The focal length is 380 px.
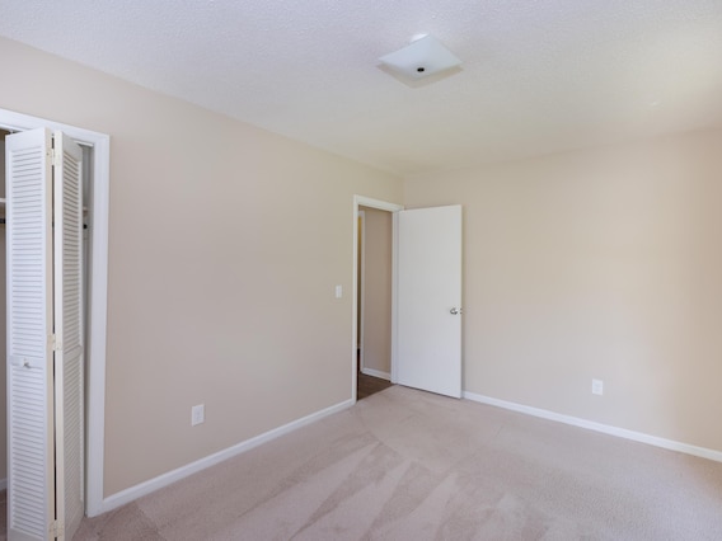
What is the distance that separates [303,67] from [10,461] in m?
2.33

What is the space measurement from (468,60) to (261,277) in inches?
76.7

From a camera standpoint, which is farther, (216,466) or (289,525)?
(216,466)

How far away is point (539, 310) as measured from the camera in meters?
3.45

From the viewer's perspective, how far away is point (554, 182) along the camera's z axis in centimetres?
335

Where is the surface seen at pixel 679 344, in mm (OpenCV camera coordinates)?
(2373, 555, 2798)

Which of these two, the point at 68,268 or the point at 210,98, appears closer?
the point at 68,268

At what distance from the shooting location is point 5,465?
2.31 meters

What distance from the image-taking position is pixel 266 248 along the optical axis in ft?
9.53

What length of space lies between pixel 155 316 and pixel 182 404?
23.5 inches

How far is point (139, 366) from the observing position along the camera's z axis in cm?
225

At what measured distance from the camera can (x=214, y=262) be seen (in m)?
2.58

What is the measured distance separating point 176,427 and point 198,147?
179 centimetres

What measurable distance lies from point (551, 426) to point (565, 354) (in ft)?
2.02

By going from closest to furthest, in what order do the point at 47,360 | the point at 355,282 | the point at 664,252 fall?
the point at 47,360 → the point at 664,252 → the point at 355,282

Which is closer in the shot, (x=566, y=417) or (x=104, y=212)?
(x=104, y=212)

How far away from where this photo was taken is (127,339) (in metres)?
2.20

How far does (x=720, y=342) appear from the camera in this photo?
104 inches

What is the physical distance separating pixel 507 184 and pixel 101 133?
10.5ft

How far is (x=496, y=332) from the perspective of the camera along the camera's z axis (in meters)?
3.70

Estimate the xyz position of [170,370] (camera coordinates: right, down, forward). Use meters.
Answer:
(-1.17, 0.62, 2.39)

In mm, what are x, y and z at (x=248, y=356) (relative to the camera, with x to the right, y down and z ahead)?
(-819, 626, 2800)

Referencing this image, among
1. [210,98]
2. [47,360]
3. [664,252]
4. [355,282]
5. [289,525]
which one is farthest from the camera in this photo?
[355,282]
